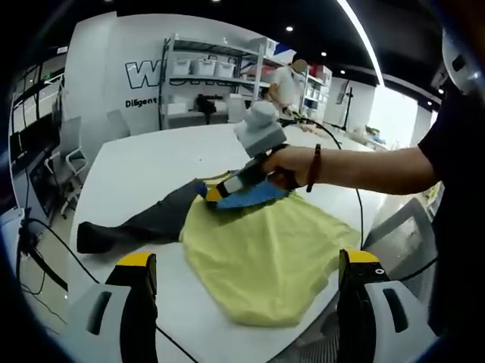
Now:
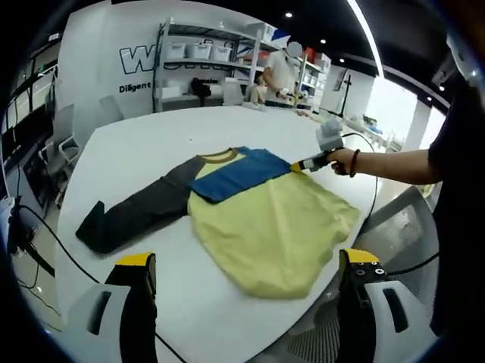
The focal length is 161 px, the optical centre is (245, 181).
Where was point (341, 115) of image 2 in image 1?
[344, 128]
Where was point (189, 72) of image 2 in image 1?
[195, 89]
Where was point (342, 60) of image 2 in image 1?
[342, 72]
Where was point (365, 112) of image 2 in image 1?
[368, 122]
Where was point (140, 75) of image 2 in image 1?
[146, 90]
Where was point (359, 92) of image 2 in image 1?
[361, 103]
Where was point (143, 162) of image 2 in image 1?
[155, 181]
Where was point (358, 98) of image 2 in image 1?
[360, 109]
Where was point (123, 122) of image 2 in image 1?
[129, 139]
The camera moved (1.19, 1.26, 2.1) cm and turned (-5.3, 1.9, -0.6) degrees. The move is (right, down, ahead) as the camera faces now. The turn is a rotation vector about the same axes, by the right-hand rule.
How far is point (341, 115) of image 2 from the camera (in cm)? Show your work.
In image 1: (344, 128)
Lens distortion: too large to triangulate
Depth ≈ 179.2 cm
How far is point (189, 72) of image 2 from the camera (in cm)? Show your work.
In image 1: (195, 89)
Lens distortion: too large to triangulate
Depth ≈ 216.3 cm
